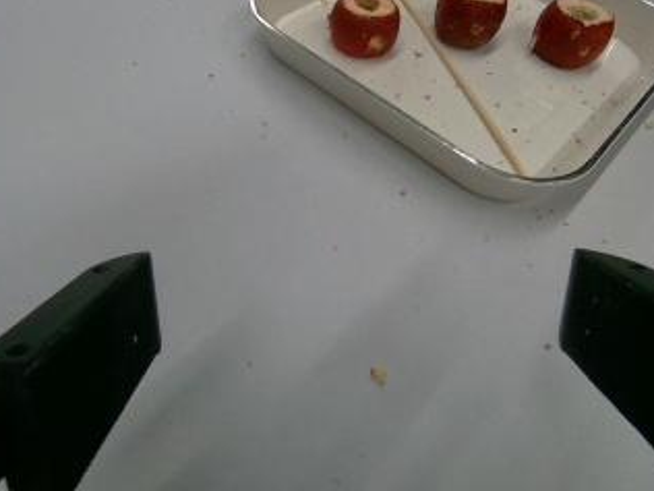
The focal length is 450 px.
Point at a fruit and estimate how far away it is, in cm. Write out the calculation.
Location: (365, 21)
Edges: (330, 26), (398, 26)
Size in the image = 398 - 330 = 68 px
True size ≈ 2.8 cm
Distance = focal length · true size / size in the image = 450 · 2.8 / 68 = 18.5 cm
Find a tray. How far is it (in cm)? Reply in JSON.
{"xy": [454, 154], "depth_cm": 14.4}
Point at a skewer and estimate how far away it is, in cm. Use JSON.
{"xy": [466, 90], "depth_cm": 18.5}
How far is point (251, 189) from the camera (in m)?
0.152
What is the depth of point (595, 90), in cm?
19.2
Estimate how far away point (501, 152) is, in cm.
16.6
